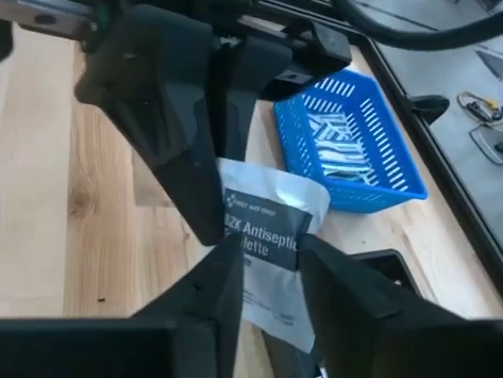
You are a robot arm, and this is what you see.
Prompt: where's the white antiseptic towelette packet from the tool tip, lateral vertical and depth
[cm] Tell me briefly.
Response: It's 0.2 centimetres to the left, 0.3 centimetres down and 0.4 centimetres forward.

